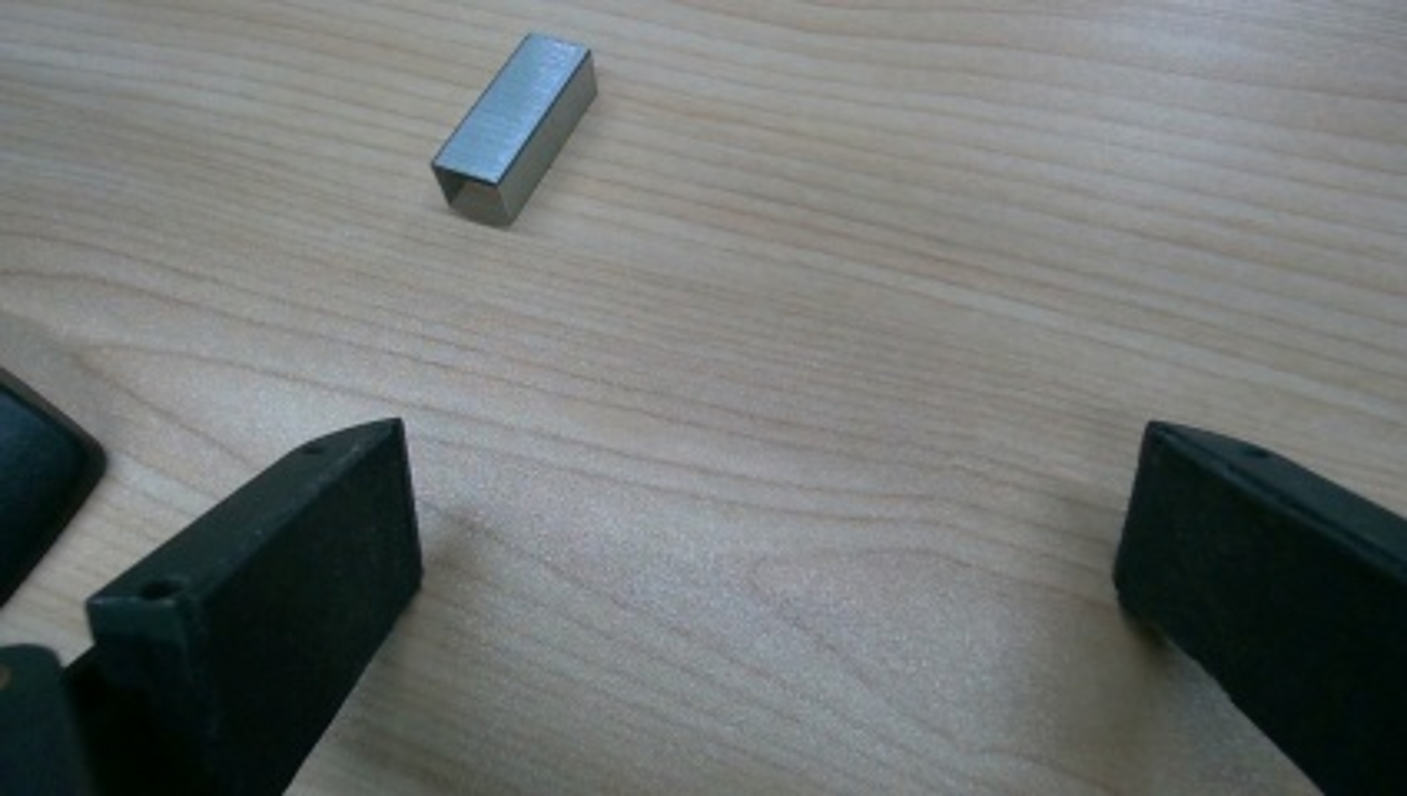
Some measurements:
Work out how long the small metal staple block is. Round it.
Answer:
0.04 m
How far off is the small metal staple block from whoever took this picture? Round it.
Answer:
0.12 m
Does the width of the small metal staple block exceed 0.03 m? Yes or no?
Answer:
No
